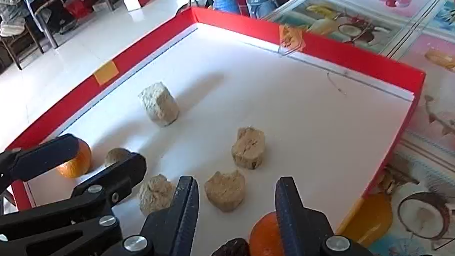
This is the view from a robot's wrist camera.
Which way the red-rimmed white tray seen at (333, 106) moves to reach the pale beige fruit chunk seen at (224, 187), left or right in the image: left.
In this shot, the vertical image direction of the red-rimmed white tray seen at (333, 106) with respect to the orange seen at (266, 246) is up.
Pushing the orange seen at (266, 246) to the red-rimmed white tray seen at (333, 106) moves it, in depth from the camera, farther
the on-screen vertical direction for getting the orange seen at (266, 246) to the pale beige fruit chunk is up
